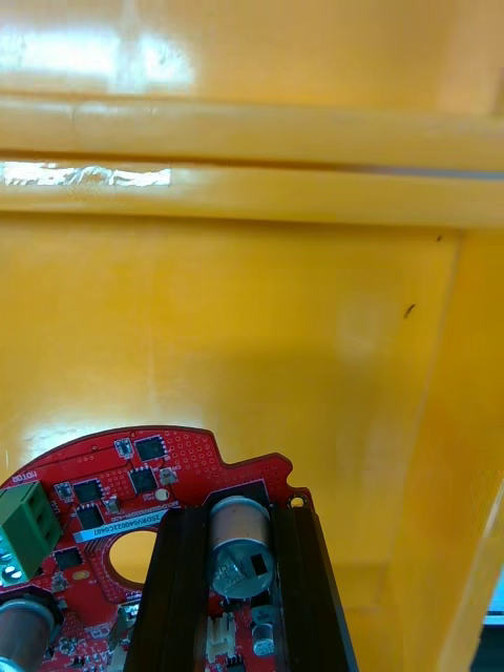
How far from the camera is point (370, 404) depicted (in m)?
0.227

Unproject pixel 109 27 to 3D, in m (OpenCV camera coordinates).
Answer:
(-0.052, -0.117, 0.160)

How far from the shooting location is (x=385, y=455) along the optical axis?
23.9 centimetres

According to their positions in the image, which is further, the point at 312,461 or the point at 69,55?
the point at 312,461

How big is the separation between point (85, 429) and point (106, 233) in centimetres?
10.9

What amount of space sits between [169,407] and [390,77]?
18.6cm

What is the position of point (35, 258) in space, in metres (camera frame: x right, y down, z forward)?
(-0.097, -0.031, 0.192)

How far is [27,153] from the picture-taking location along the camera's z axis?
117mm

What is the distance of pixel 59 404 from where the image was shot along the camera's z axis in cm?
22.0

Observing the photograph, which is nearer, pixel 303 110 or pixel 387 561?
pixel 303 110

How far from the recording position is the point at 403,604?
9.86 inches

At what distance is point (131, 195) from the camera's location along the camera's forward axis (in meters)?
0.122

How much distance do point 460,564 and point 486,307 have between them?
12.4cm

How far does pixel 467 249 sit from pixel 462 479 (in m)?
0.109

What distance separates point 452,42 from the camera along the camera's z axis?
0.165 m

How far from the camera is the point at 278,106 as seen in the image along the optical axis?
0.375ft

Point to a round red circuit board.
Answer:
(99,488)

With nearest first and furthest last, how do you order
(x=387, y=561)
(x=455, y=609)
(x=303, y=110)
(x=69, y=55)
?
(x=303, y=110) → (x=69, y=55) → (x=455, y=609) → (x=387, y=561)
